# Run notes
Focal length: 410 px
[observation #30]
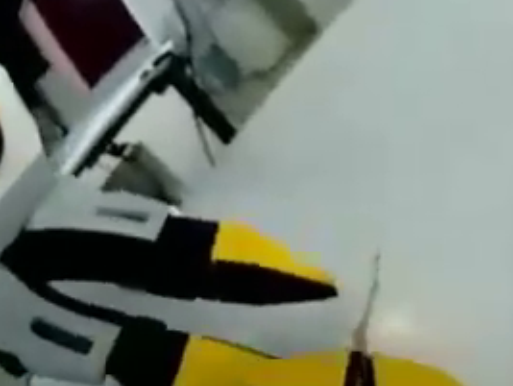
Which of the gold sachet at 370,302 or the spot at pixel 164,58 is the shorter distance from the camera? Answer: the gold sachet at 370,302
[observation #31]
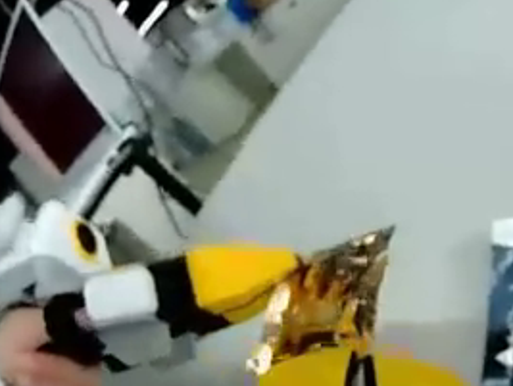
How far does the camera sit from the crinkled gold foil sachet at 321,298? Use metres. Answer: Close to 0.153 m.
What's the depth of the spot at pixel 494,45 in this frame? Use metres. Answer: It's 0.276 m away.
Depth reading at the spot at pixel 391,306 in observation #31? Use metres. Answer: About 0.190 m.
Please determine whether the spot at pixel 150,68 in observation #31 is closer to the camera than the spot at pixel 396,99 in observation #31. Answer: no
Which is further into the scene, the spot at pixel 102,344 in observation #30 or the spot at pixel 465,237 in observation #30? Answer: The spot at pixel 465,237 in observation #30 sits farther back.
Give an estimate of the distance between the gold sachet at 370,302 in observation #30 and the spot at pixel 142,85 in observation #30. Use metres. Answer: ~0.378 m
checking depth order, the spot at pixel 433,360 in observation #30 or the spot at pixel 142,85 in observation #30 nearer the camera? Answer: The spot at pixel 433,360 in observation #30 is closer to the camera.
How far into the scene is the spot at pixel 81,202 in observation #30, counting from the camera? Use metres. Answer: It's 0.170 m away.
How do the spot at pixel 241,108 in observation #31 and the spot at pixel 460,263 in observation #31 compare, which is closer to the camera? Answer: Pretty sure it's the spot at pixel 460,263 in observation #31.
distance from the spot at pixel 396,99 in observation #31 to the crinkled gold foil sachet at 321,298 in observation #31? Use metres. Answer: I'd say 0.246 m.
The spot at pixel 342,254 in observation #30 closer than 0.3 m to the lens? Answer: yes
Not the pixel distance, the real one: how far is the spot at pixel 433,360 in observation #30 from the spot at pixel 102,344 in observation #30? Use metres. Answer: I get 0.119 m.
